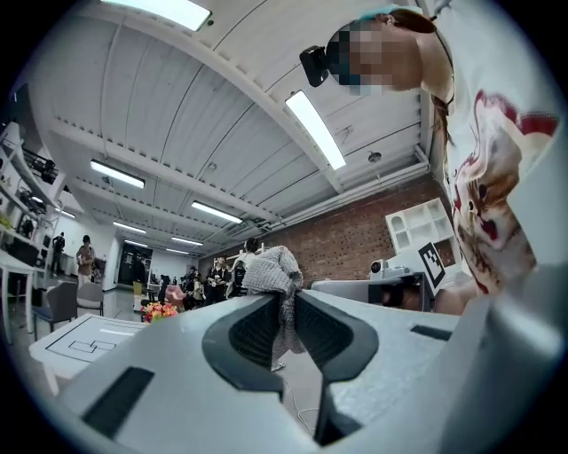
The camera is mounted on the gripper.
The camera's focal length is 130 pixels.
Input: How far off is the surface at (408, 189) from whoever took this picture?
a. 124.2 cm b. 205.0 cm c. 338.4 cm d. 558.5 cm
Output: b
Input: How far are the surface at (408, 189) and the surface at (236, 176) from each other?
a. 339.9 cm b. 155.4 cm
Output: a
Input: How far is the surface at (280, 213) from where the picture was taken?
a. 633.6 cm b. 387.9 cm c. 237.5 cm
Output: b
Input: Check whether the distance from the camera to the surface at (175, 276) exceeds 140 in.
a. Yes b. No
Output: a
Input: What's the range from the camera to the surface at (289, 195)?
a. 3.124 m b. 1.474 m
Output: a
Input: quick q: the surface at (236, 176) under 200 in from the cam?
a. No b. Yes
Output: b
